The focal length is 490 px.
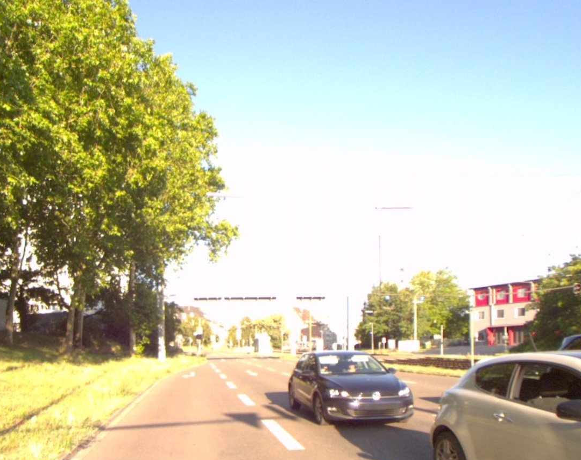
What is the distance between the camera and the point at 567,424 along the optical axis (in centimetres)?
444

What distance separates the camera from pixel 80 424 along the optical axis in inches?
361

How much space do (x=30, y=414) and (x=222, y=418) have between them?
15.0 ft

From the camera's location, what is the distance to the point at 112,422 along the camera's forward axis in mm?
9886

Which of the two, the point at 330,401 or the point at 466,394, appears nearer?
the point at 466,394

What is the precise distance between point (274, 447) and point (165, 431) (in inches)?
110

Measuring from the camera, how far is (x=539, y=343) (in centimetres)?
6246

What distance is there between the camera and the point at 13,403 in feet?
36.1

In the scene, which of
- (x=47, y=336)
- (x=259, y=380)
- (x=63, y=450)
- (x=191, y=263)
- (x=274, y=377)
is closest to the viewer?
(x=63, y=450)

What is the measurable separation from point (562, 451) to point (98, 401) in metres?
13.2

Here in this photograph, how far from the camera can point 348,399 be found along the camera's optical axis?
28.7ft

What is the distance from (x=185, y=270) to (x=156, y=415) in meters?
19.0

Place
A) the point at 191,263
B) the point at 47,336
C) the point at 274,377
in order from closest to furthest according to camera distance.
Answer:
the point at 274,377 < the point at 191,263 < the point at 47,336

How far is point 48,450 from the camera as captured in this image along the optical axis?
6.51 metres

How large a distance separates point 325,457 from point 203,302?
35.4 m

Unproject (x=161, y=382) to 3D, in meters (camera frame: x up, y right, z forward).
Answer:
(-7.18, -6.29, 22.27)

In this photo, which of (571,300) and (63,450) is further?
(571,300)

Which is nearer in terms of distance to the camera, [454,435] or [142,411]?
[454,435]

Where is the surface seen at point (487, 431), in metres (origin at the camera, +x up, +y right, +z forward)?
(-1.80, 1.73, 4.49)

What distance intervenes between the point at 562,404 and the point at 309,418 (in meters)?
7.35

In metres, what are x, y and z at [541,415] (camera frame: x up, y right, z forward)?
(-1.64, 2.16, 4.53)

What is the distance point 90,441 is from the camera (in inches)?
266

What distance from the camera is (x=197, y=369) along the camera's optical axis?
33.3 meters
